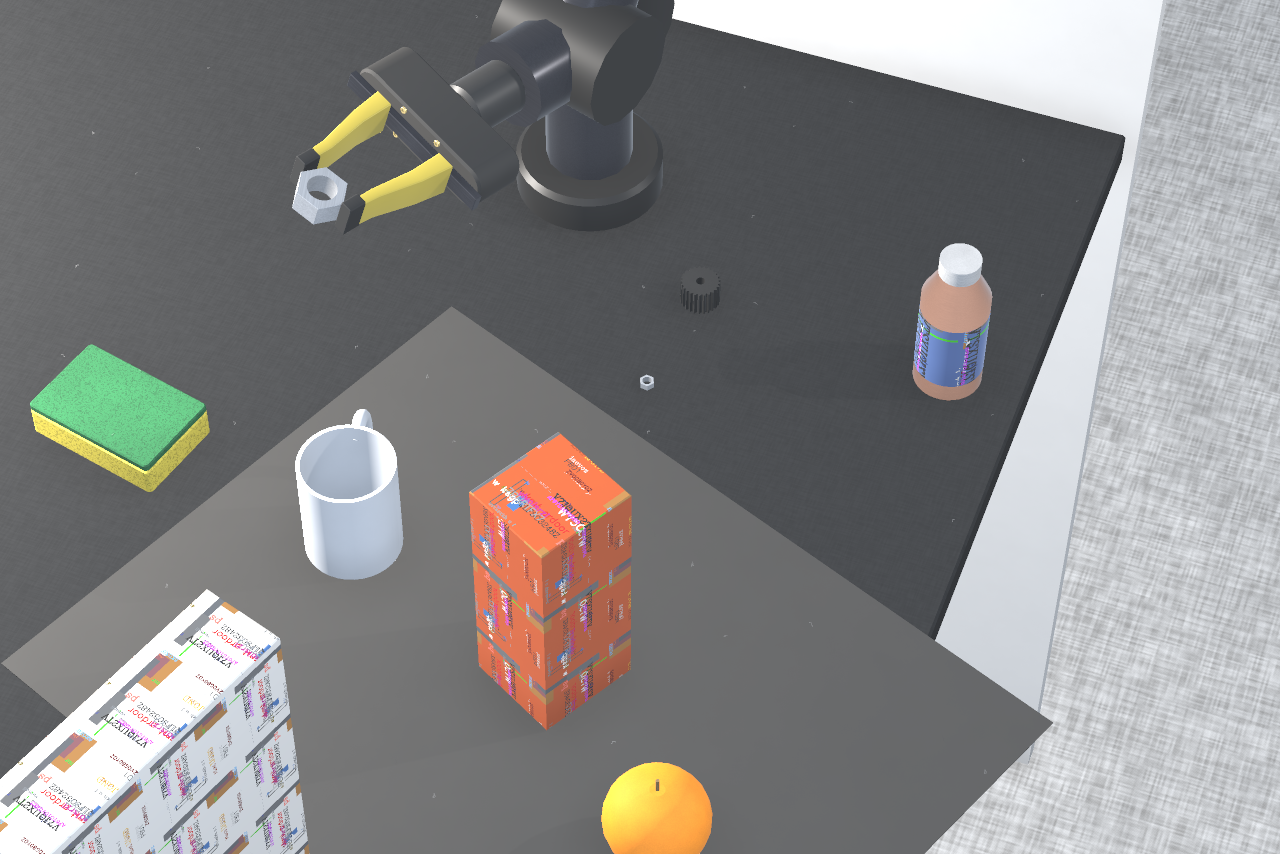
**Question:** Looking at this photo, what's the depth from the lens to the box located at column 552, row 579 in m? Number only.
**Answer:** 2.00

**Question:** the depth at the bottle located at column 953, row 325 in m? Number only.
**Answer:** 2.24

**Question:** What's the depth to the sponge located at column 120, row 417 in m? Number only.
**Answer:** 2.25

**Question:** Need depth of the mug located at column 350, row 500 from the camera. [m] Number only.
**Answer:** 2.13

